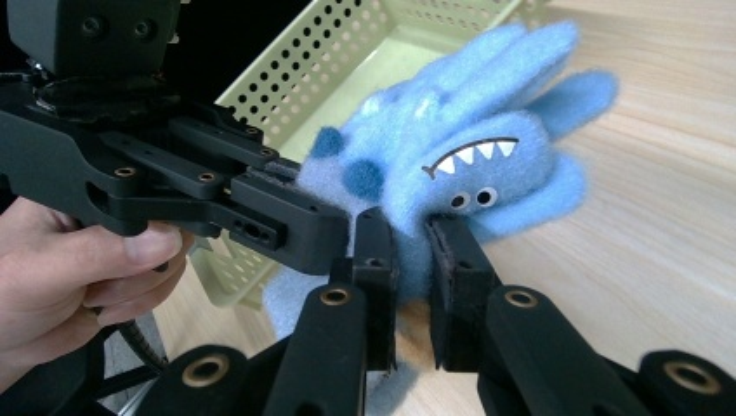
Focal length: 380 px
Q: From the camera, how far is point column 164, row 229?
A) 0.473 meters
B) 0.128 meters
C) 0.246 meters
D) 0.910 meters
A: B
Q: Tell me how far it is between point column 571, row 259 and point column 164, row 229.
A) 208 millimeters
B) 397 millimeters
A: A
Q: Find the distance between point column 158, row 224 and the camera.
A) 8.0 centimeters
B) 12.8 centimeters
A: B
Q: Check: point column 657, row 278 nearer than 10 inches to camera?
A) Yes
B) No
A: A
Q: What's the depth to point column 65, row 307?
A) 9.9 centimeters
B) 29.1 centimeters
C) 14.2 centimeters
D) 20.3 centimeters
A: C
